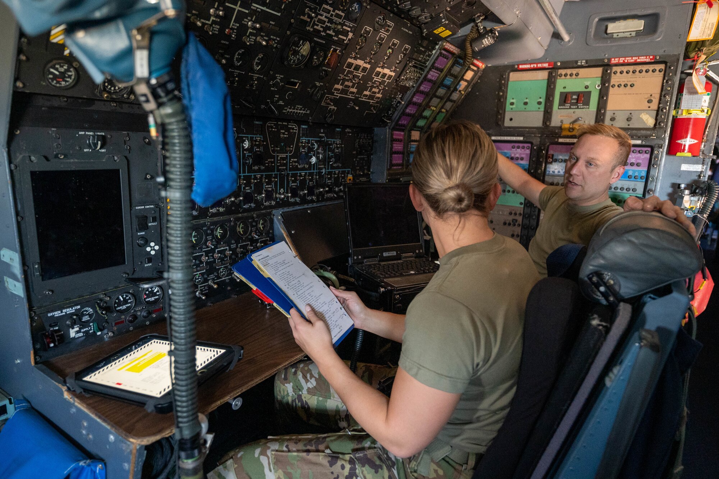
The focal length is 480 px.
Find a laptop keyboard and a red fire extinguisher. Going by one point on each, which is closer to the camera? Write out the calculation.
Laptop keyboard: pixel (401, 267), depth ≈ 158.3 cm
Red fire extinguisher: pixel (689, 126), depth ≈ 188.9 cm
Comparison: 158.3 < 188.9
Closer to the camera: laptop keyboard
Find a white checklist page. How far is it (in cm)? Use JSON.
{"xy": [303, 287], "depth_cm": 117.1}
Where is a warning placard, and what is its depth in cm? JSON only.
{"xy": [632, 59], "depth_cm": 192.0}
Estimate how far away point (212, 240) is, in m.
1.371
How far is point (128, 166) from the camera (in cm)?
114.0
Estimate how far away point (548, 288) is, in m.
0.773
